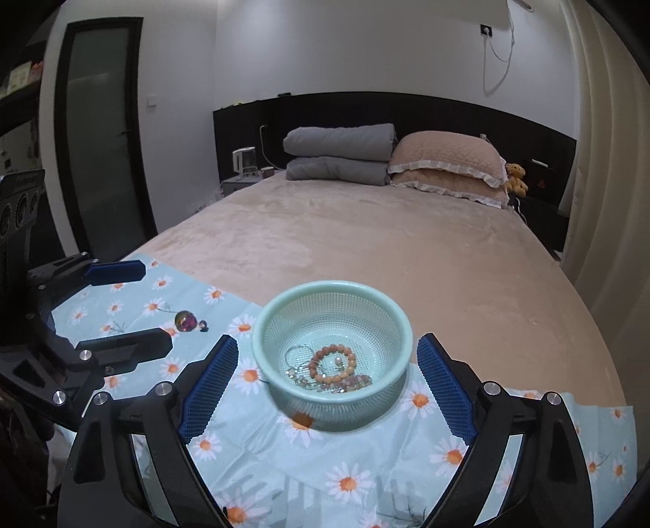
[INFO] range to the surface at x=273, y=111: 1.66 meters
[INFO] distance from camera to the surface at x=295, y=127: 1.67 meters
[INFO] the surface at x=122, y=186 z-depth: 1.29 meters
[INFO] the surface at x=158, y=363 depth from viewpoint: 0.33 meters
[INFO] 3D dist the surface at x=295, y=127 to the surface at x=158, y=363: 1.82 meters
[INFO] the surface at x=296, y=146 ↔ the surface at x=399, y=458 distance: 1.46 meters
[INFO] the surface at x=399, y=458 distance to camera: 0.22 meters
